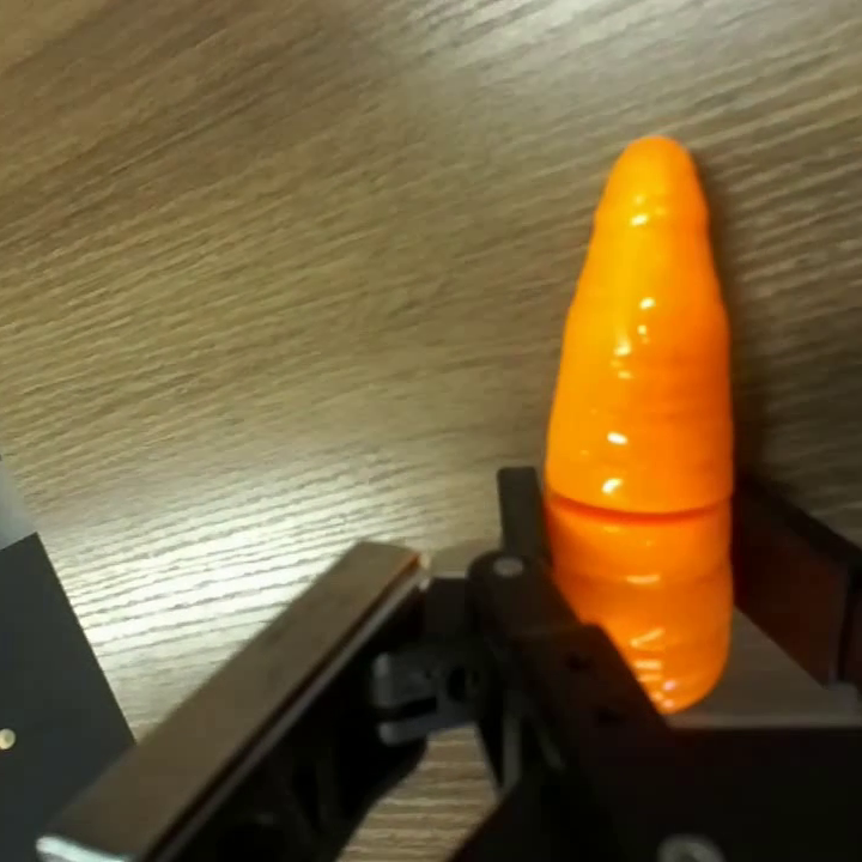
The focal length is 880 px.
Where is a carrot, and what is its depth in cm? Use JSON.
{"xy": [641, 426], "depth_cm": 13.8}
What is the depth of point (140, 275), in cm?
21.5
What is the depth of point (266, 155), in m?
0.191
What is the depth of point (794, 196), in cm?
15.2
